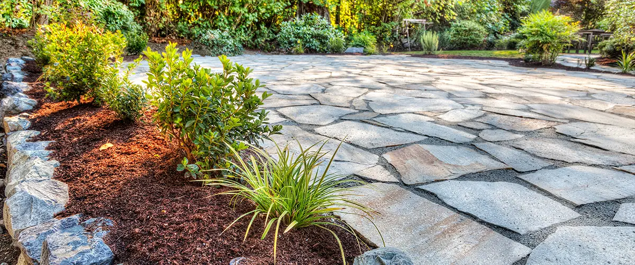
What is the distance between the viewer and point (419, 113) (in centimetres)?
322

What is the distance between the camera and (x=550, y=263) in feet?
4.02

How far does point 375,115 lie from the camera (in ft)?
10.3

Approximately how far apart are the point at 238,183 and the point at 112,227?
483 mm

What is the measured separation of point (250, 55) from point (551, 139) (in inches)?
346

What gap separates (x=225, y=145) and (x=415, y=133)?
4.80ft

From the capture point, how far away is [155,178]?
5.52ft

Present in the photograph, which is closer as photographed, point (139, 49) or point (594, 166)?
point (594, 166)

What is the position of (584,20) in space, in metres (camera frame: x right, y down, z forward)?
(13.87, -5.78, 19.44)

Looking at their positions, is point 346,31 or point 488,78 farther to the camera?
point 346,31

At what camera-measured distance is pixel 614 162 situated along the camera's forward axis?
2119mm

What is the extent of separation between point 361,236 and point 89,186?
119 cm

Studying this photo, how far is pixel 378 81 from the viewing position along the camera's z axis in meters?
5.03

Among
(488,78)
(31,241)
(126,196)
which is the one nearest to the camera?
(31,241)

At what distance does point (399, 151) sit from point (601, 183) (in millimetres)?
1009

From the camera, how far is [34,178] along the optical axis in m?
1.70

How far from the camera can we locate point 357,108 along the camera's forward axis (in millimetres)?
3369

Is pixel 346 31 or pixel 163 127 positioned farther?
pixel 346 31

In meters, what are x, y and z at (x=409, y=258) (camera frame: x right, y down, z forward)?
(0.26, 0.36, 1.07)

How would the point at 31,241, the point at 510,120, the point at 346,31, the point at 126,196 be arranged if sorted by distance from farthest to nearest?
the point at 346,31 > the point at 510,120 > the point at 126,196 > the point at 31,241

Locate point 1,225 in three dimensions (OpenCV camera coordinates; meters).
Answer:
(-1.71, 0.50, 2.03)

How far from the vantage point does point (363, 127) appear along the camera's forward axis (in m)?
2.77

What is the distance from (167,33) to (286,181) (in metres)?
10.4
